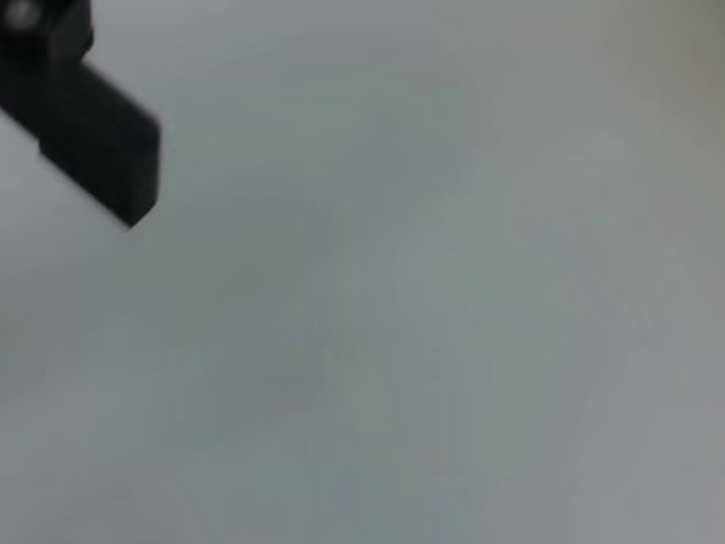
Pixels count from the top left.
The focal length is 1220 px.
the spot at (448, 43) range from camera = 31.4 cm.
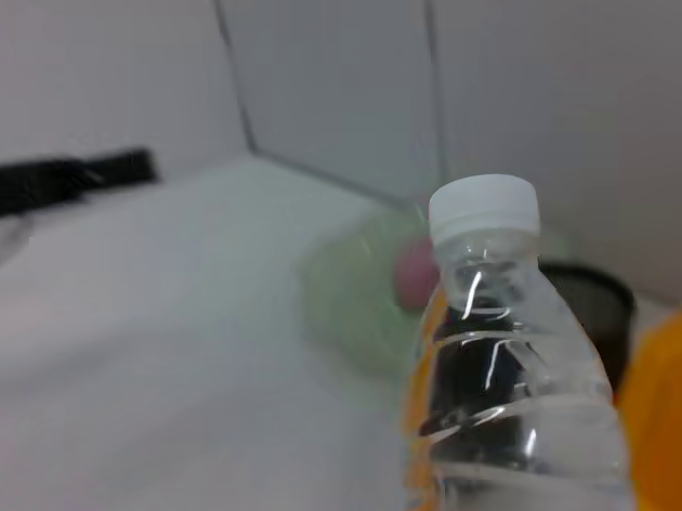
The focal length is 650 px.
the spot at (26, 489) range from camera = 40.9 cm.
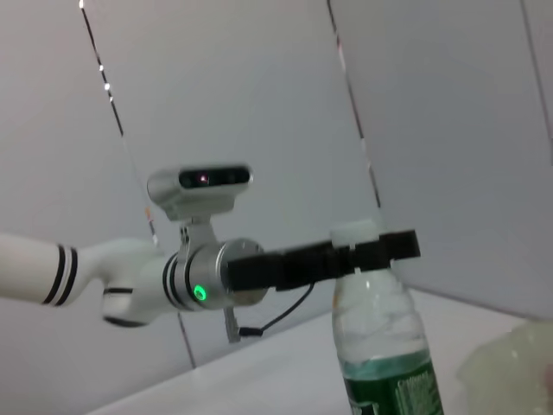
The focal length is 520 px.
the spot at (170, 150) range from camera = 87.5 cm.
